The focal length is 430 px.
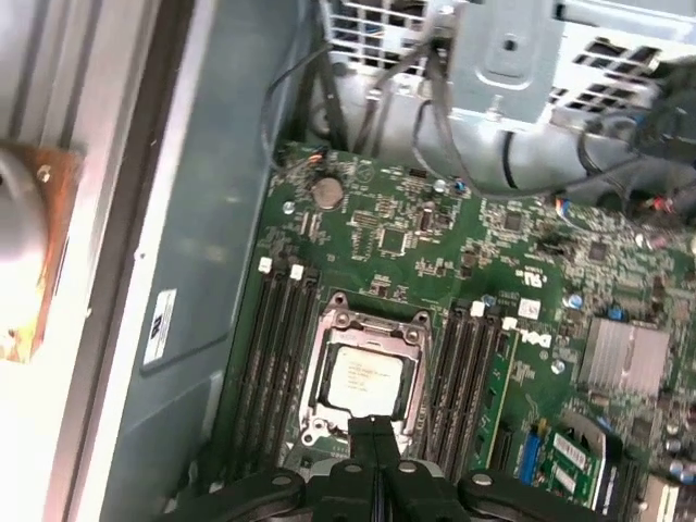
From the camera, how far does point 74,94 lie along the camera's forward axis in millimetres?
312

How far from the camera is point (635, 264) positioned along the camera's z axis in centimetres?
27.9

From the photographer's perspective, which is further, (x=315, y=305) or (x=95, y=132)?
(x=95, y=132)

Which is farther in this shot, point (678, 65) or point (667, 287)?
point (667, 287)

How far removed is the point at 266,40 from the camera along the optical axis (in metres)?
0.231

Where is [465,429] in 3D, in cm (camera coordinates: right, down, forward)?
(7.8, 10.6, 27.8)

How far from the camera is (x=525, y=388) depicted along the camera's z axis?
280mm

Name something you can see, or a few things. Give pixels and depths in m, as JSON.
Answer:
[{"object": "green board", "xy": [435, 233], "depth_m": 0.284}, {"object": "small white label", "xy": [159, 327], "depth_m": 0.178}]

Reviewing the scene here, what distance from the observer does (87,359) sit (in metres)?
0.137

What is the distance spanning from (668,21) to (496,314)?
0.554ft

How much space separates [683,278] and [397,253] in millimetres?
186

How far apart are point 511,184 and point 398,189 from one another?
7.5cm

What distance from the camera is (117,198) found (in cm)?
13.8

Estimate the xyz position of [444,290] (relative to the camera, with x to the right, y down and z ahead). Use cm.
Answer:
(6.4, 1.7, 28.3)

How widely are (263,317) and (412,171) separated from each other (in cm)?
13.6

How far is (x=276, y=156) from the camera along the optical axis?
0.931 ft

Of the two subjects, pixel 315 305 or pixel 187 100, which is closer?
pixel 187 100

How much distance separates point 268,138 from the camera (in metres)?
0.269
